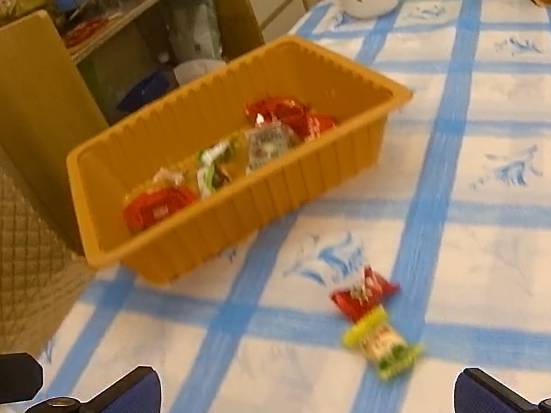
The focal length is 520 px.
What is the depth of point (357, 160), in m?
0.418
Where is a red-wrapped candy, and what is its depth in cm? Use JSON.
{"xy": [372, 289], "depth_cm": 32.7}
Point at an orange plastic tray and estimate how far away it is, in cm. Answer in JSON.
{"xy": [196, 115], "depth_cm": 51.1}
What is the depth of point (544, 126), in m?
0.413
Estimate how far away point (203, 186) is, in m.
0.447
